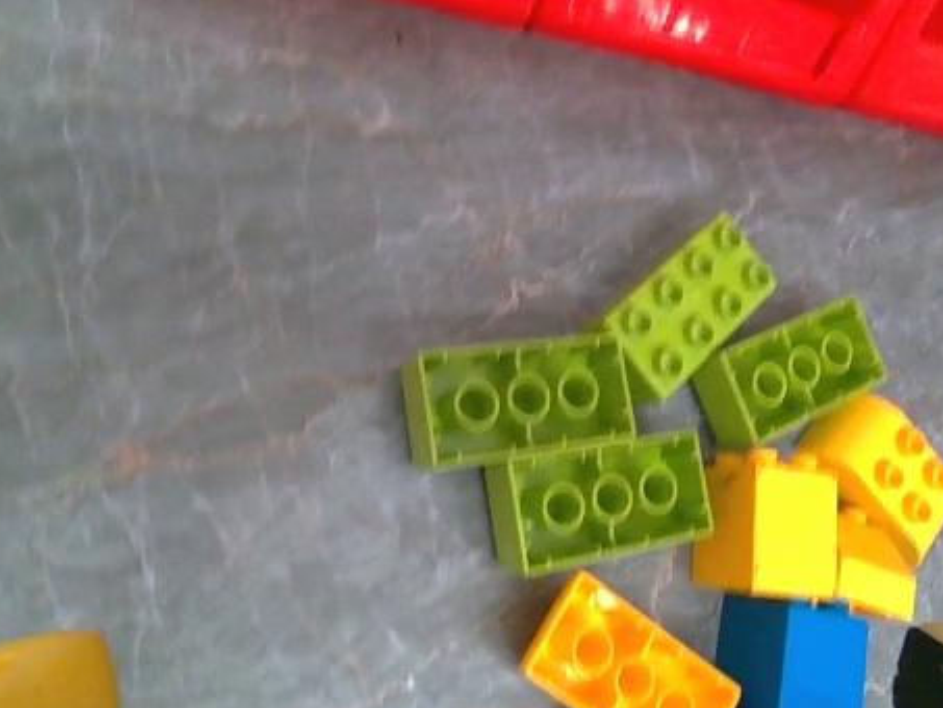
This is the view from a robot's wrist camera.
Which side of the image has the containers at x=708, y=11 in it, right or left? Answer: right
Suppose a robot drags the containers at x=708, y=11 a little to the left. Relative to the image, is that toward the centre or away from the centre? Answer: toward the centre
